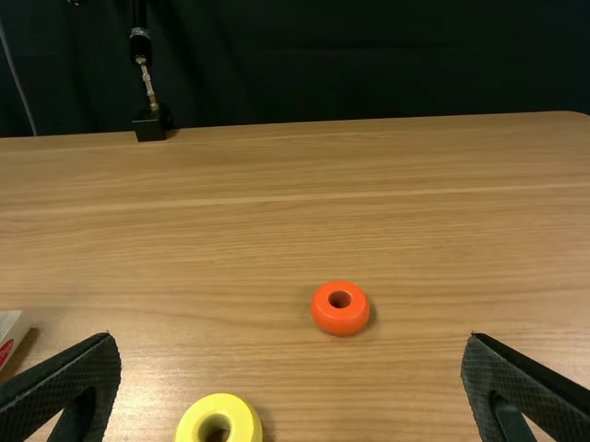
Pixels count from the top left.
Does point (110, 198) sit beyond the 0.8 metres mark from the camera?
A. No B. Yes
A
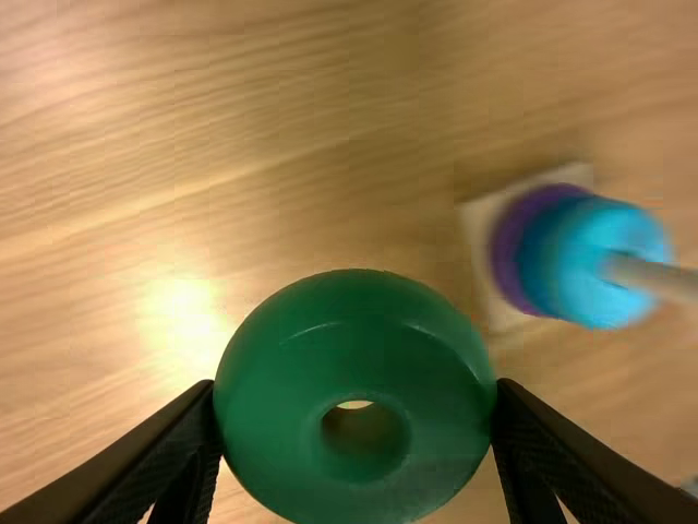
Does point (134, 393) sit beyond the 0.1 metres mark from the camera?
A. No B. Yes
B
